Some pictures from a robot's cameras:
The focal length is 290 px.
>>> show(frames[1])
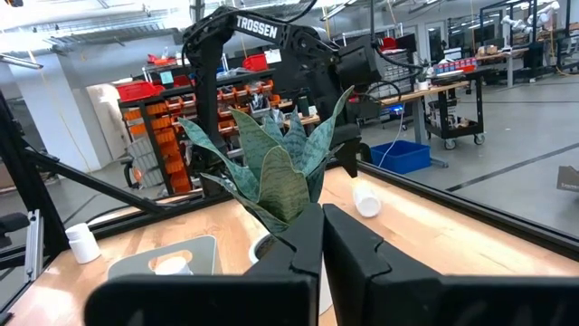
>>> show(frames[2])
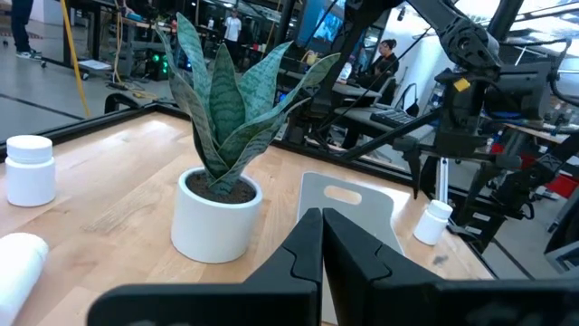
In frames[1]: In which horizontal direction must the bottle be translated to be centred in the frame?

right

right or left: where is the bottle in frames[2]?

left

